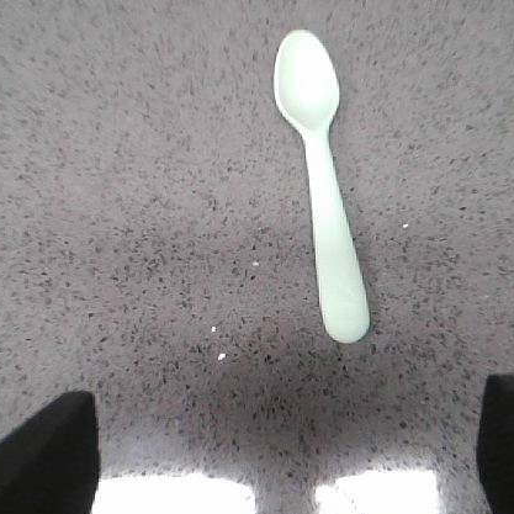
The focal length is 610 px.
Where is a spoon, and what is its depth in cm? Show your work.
Position in the image: (306, 83)
Edge pixels: (298, 30), (339, 340)
Span in the image = √((339 - 298)² + (340 - 30)²) = 313 px
Physical span ≈ 15.7 cm
Distance = focal length × physical span / span in the image = 610 × 15.7 / 313 = 30.6 cm
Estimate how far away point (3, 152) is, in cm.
30.6
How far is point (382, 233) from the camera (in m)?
0.297
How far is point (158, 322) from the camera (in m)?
0.286
